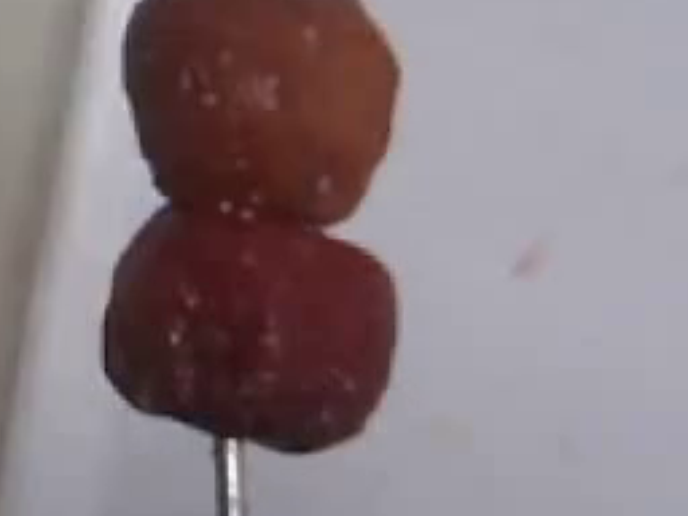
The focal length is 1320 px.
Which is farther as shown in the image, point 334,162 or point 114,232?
point 114,232

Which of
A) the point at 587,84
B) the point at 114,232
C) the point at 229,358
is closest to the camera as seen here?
the point at 229,358

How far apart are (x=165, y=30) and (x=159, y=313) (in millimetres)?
22

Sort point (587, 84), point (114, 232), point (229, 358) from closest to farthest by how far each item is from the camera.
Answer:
point (229, 358) → point (587, 84) → point (114, 232)

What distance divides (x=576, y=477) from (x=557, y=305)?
0.02 m

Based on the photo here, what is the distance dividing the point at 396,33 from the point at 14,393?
0.11 m

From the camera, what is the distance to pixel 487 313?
0.20 meters

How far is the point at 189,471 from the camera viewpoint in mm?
225

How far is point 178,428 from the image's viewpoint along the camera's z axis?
0.748ft

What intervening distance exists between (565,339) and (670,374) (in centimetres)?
1.5

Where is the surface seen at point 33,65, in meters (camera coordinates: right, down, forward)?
(-0.063, -0.039, 0.265)

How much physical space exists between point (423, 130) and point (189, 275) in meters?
0.11

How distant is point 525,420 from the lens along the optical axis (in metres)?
0.19

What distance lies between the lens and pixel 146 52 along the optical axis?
101 millimetres

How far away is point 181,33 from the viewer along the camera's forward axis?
0.327ft

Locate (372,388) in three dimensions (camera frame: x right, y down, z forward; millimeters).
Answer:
(2, 10, 103)

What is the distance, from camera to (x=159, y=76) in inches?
3.95

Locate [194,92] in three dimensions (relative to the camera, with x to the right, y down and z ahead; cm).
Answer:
(-1.1, -1.2, 9.9)

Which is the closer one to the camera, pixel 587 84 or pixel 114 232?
pixel 587 84

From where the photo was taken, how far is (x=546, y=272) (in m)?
0.19

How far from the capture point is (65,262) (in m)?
0.24

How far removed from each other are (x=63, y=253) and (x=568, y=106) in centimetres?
9.6
